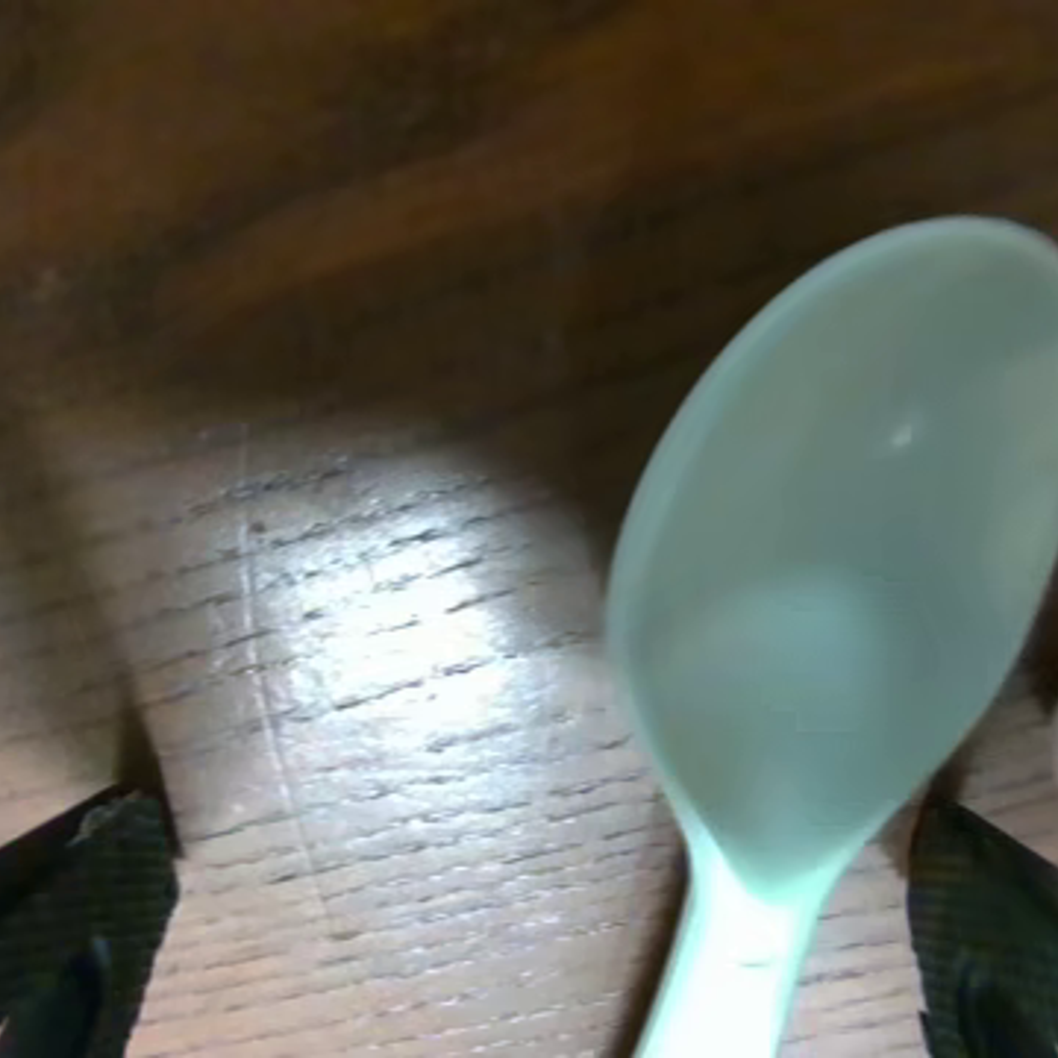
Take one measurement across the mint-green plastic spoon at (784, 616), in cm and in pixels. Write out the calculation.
Physical size ≈ 3.3 cm
Opposite edges: (621, 535), (976, 712)
Size in the image = √((976 - 621)² + (712 - 535)²) = 397 px
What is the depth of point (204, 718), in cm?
8.9
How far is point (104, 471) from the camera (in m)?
0.076
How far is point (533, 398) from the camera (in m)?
0.073
